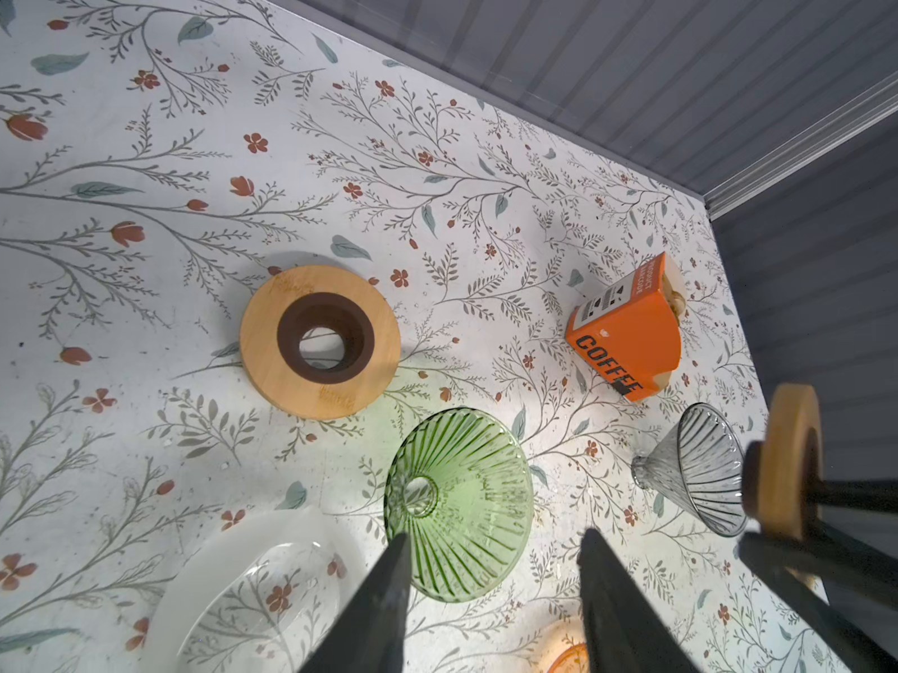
Operator: How far is the orange filter box from where the picture was taken?
Robot: 36 centimetres
Operator: check: width of the orange filter box < 5 centimetres?
Robot: no
